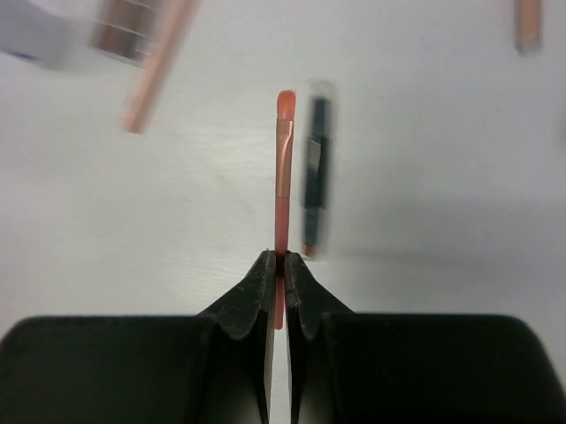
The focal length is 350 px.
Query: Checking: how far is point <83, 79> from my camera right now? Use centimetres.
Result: From where the picture was taken, point <83, 79> is about 28 centimetres away.
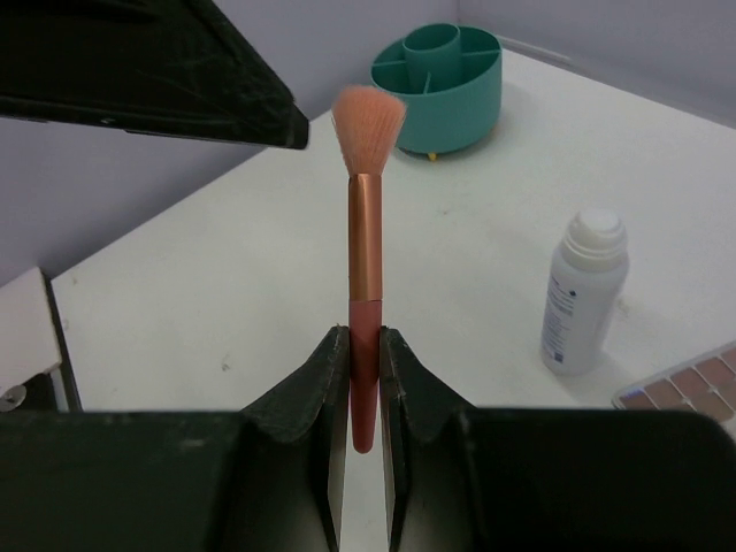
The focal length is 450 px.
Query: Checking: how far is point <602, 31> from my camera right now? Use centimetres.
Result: From where the picture was taken, point <602, 31> is about 58 centimetres away.
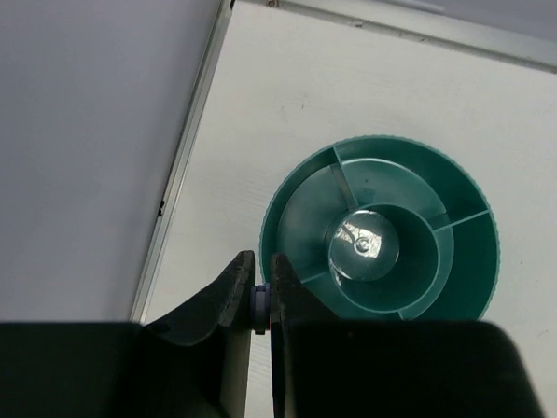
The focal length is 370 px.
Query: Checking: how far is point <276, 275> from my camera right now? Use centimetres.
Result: From where the picture was taken, point <276, 275> is about 11 centimetres away.
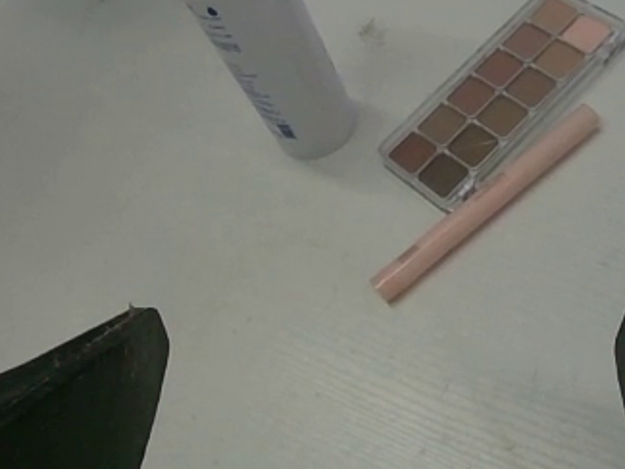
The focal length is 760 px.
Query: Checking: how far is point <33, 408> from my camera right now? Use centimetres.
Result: From where the picture was taken, point <33, 408> is about 10 centimetres away.
